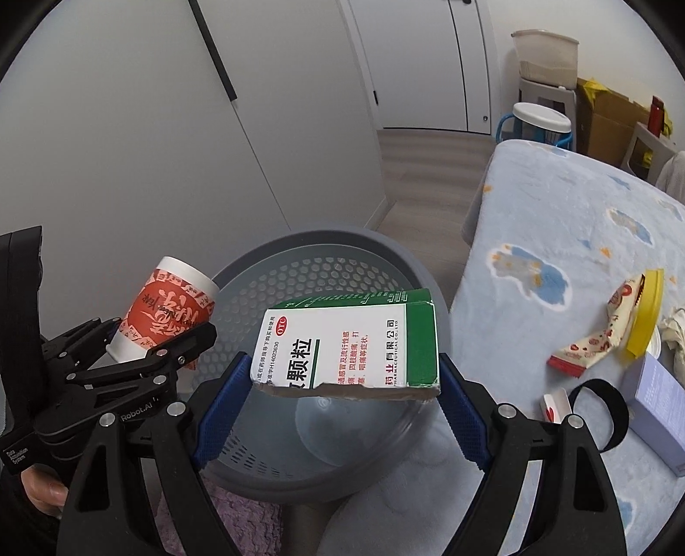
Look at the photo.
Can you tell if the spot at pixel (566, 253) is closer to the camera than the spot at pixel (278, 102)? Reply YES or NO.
YES.
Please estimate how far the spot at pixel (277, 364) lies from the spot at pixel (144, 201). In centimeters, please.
38.7
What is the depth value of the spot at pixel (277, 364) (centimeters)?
10.6
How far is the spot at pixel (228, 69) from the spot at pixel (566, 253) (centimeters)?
59.2
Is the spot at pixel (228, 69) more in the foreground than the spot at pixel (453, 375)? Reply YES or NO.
NO.
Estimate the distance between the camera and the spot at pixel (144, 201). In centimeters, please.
31.9
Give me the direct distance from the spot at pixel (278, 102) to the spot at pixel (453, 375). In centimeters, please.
60.2
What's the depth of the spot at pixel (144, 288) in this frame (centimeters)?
14.1
